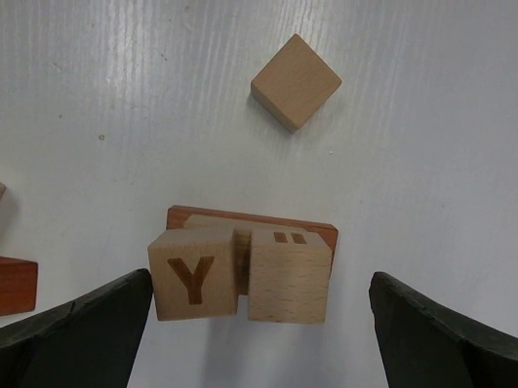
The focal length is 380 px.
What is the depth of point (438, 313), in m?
0.099
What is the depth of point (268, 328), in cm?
22.6
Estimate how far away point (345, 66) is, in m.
0.199
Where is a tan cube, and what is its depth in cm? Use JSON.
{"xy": [192, 260], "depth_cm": 13.8}
